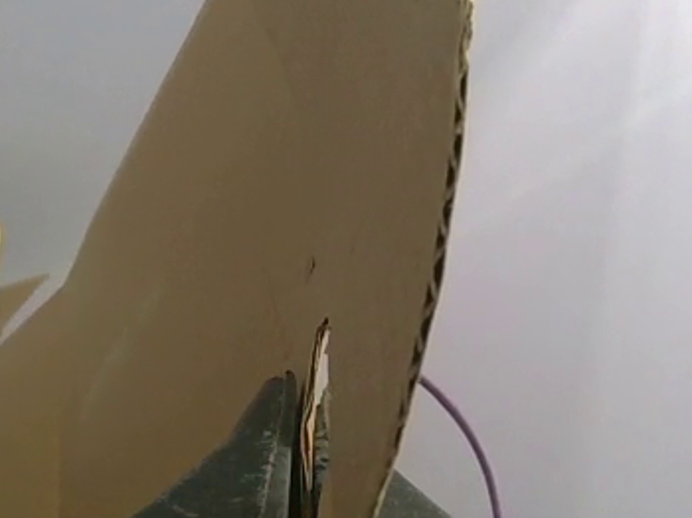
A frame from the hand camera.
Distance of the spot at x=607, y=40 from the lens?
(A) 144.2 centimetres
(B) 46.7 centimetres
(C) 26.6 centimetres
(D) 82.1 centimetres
D
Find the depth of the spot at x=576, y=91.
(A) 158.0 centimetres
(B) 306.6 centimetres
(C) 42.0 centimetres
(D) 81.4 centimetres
D
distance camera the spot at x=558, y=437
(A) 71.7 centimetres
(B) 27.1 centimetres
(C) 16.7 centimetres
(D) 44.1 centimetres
A
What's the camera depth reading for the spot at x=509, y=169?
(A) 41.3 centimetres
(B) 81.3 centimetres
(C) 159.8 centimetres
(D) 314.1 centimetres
B
